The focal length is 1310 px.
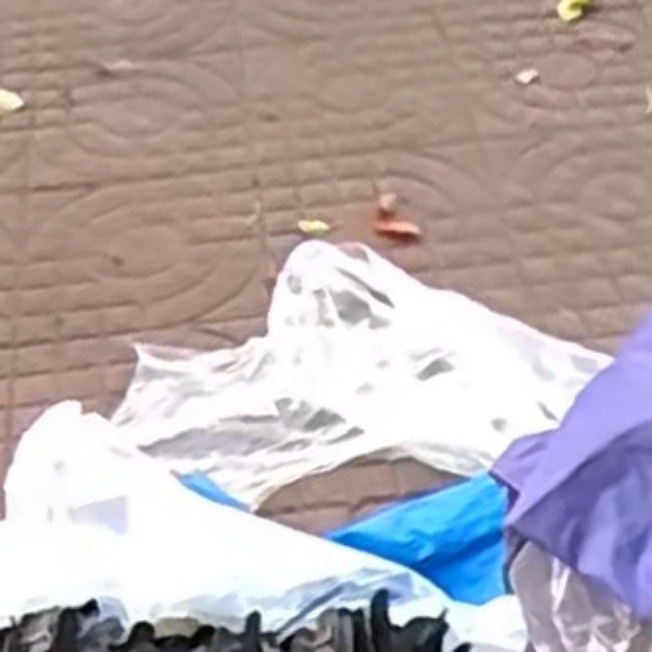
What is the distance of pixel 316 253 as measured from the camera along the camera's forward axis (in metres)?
1.30

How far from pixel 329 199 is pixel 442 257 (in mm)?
151

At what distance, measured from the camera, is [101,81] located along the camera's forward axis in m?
1.56

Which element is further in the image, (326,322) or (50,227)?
(50,227)

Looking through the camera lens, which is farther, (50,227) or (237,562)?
(50,227)

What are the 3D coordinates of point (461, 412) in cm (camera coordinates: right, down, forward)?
(11.6, 7.4, 110.8)

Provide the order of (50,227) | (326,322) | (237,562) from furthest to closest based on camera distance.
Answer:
(50,227)
(326,322)
(237,562)

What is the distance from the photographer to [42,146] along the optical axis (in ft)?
4.90

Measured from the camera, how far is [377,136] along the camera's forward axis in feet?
5.01

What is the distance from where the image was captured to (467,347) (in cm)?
115.2

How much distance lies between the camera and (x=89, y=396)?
3.942 feet

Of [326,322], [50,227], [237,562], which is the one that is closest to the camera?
[237,562]

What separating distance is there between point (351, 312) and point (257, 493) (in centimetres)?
22.9

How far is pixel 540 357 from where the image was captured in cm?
116.5

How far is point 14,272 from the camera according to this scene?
1.35 meters

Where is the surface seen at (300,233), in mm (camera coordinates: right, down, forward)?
(-25, -93, 1349)

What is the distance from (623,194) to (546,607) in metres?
0.86

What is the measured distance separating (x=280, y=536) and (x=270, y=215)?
46.9 centimetres

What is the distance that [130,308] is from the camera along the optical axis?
1.29 metres

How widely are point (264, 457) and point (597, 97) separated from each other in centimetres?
68.4

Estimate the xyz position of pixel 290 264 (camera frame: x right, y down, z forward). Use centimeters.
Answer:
(-3.4, -5.7, 127.3)

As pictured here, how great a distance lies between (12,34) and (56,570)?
904 millimetres
